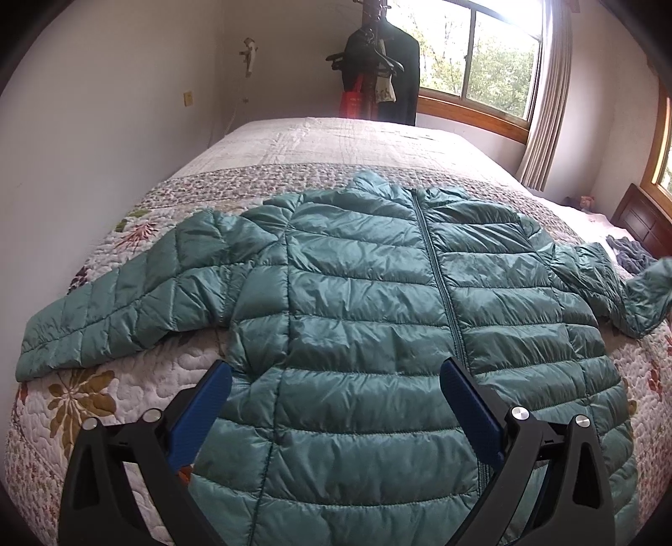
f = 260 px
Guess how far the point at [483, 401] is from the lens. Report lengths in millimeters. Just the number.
71
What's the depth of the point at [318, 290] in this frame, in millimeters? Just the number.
226
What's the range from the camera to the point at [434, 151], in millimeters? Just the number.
668
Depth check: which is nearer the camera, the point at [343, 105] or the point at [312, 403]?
point at [312, 403]
